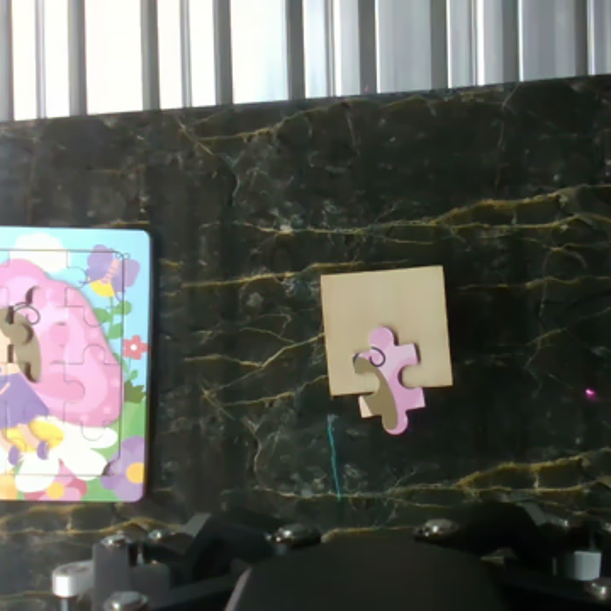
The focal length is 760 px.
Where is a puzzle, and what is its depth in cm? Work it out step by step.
Position in the image: (11, 365)
Endpoints: (6, 497), (13, 228)
Size in the image = sqrt((13 - 6)^2 + (497 - 228)^2) = 269 px
Real size: about 14.6 cm
Depth = focal length * real size / size in the image = 760 * 14.6 / 269 = 41.2 cm
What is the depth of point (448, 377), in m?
0.365
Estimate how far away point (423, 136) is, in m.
0.427
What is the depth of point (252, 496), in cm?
42.3
